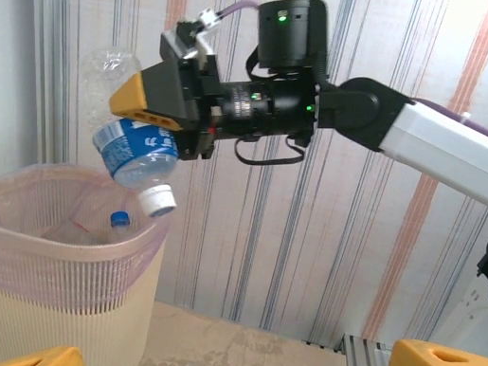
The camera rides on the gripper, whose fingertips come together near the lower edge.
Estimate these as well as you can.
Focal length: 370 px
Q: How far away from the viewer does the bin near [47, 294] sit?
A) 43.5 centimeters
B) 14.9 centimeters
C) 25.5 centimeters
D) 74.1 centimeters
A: A
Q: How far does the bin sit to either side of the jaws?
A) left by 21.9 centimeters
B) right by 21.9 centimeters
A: A
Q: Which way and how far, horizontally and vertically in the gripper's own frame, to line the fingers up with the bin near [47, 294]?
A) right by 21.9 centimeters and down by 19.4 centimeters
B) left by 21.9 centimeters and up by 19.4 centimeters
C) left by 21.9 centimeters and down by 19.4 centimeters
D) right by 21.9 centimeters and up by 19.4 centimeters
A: C
